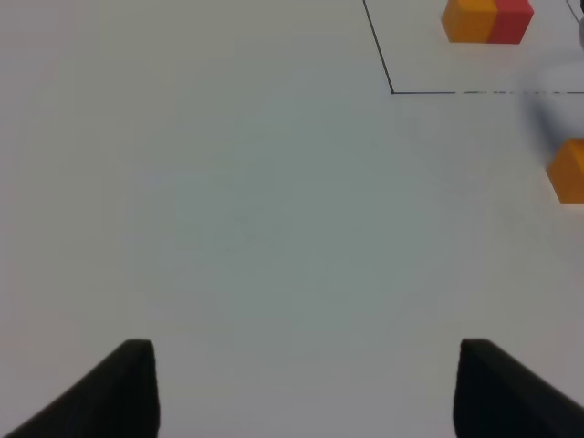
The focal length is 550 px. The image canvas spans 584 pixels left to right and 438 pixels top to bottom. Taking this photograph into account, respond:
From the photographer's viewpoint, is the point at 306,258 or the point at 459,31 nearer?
the point at 306,258

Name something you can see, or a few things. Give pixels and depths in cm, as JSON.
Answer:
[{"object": "template", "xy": [420, 68], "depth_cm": 46.8}, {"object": "loose orange block", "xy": [568, 170], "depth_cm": 38.1}]

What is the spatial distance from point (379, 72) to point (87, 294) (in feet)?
0.95

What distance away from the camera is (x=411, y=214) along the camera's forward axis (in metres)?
0.37

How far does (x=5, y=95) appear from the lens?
0.41m

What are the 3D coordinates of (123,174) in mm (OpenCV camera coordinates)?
(-116, -32, 373)

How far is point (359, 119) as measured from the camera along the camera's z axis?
425mm

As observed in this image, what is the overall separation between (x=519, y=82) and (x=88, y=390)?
0.46m

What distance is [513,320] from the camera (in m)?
0.33

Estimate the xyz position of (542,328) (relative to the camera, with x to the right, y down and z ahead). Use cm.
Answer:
(14.3, 6.2, 32.6)

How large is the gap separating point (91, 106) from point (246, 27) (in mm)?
153

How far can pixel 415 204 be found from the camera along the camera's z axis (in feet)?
1.24

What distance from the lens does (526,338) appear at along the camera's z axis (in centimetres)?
32.1

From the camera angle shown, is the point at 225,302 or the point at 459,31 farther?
the point at 459,31

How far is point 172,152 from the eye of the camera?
0.39m

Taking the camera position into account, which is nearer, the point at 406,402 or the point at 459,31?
the point at 406,402

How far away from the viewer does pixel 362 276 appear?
33.8 cm

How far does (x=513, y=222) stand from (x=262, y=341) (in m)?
0.19
